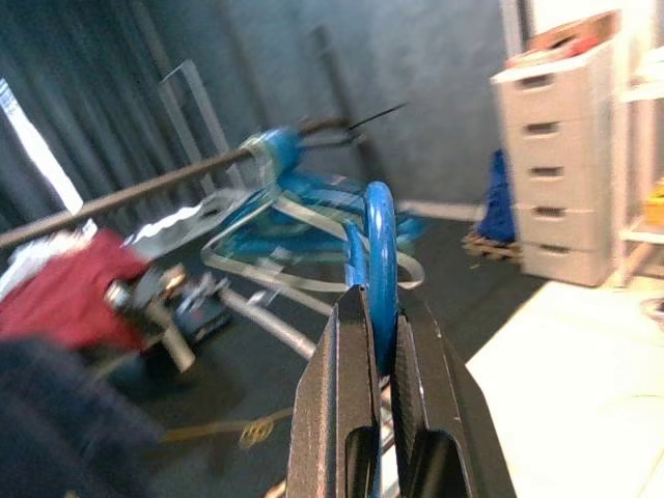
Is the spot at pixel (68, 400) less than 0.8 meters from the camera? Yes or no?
Yes.
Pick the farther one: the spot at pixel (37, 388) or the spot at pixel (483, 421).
spot at pixel (37, 388)
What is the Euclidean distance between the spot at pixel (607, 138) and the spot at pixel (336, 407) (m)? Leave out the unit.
1.349
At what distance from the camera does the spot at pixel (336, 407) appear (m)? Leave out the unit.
0.067
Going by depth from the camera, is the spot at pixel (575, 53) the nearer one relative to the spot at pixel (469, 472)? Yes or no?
No.
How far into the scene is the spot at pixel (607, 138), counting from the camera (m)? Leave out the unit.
1.144
